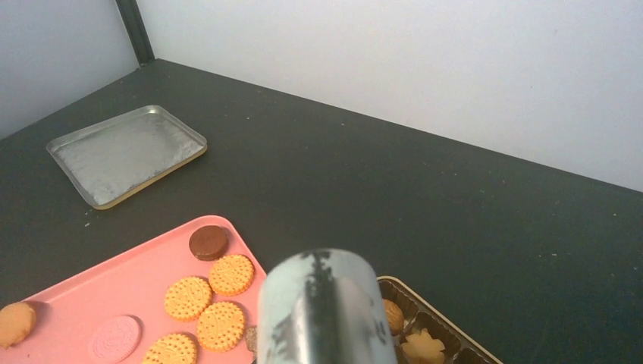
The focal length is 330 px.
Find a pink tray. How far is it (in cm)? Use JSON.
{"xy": [119, 287], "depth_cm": 35.4}
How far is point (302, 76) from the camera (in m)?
0.640
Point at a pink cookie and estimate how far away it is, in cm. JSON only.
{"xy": [117, 337], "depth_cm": 31.4}
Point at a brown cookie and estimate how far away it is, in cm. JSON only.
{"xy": [208, 239], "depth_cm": 38.3}
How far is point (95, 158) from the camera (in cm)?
49.9
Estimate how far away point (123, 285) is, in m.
0.356
